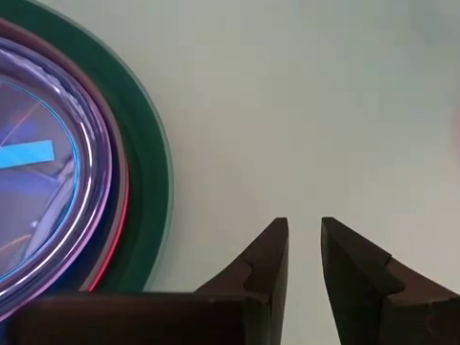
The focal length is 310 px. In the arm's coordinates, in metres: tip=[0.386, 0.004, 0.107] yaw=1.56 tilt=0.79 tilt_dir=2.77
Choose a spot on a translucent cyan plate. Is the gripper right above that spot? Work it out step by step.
Translucent cyan plate: at (37, 147)
Going straight down, the gripper lands at: (234, 262)
Offset right in the image ≈ -0.118 m
Offset up in the image ≈ 0.054 m
Image right, in the arm's axes = (cos(yaw), sin(yaw)) = (cos(1.56), sin(1.56)) = (0.011, 1.000)
Image up, in the arm's axes = (-sin(yaw), cos(yaw)) = (-1.000, 0.011)
Move = offset right × image right + offset up × image up = -0.118 × (0.011, 1.000) + 0.054 × (-1.000, 0.011) = (-0.055, -0.117) m
Target = tip + move = (0.386, 0.004) + (-0.055, -0.117) = (0.331, -0.113) m
Length of the move = √((-0.055)² + (-0.117)²) = 0.129 m
Lined up (within 0.02 m)? 0.129 ≥ 0.02, so no
